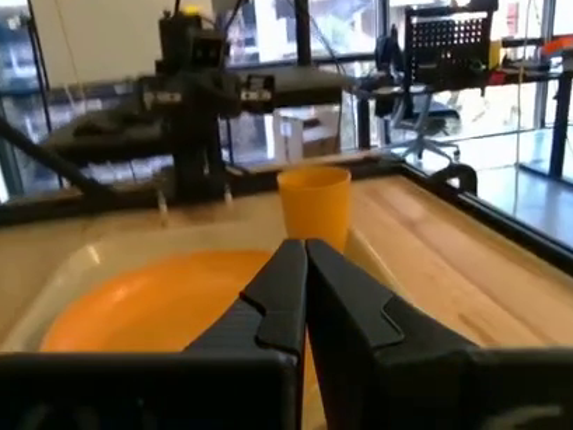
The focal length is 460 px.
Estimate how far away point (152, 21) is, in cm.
310.5
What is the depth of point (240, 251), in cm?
49.1
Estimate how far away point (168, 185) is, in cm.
78.8
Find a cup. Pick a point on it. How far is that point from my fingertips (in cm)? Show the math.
Where the fingertips would meet: at (307, 257), depth ≈ 10.9 cm
Cup: at (327, 203), depth ≈ 47.6 cm
Ahead = object depth - fingertip depth = 47.6 - 10.9 = 36.7 cm
Right of the fingertips ≈ 5.6 cm
Down from the fingertips ≈ 0.7 cm
Distance = sqrt(ahead^2 + right^2 + down^2) = sqrt(36.7^2 + 5.6^2 + 0.7^2) = 37.1 cm
